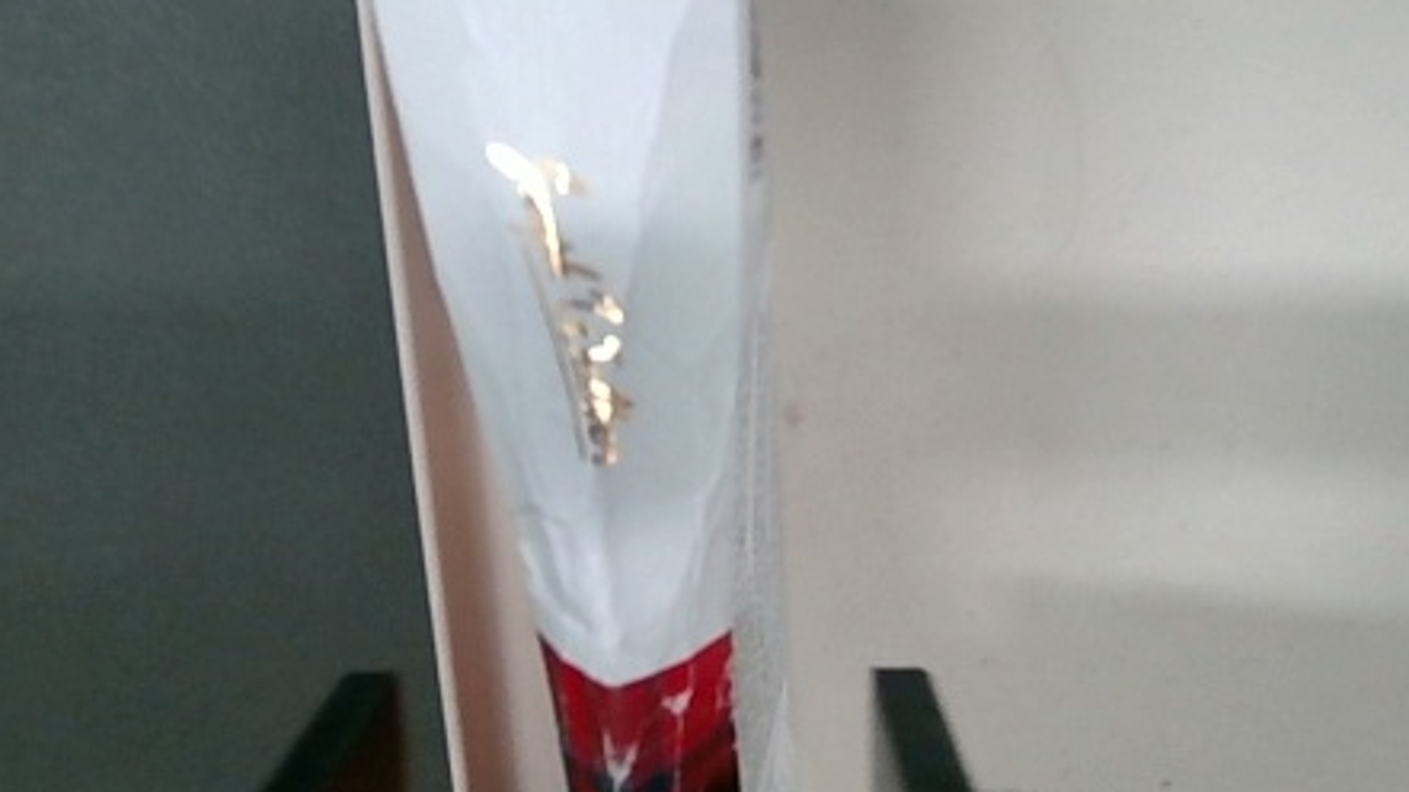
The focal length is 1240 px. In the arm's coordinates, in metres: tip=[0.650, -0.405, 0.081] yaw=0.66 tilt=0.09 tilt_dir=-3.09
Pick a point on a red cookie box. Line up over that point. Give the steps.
Red cookie box: at (595, 336)
Going straight down, the gripper lands at: (623, 713)
Gap right in the picture ≈ 0.003 m
Gap up in the picture ≈ 0.055 m
Picture right, in the arm's axes = (cos(yaw), sin(yaw)) = (cos(0.66), sin(0.66)) = (0.790, 0.613)
Picture up, in the arm's axes = (-sin(yaw), cos(yaw)) = (-0.613, 0.790)
Move = gap right · picture right + gap up · picture up = 0.003 · (0.790, 0.613) + 0.055 · (-0.613, 0.790) = (-0.031, 0.045) m
New position = tip + move = (0.650, -0.405) + (-0.031, 0.045) = (0.619, -0.360) m
Length of the move = √((-0.031)² + 0.045²) = 0.055 m
Lined up before moving (within 0.02 m)? 0.055 ≥ 0.02, so no
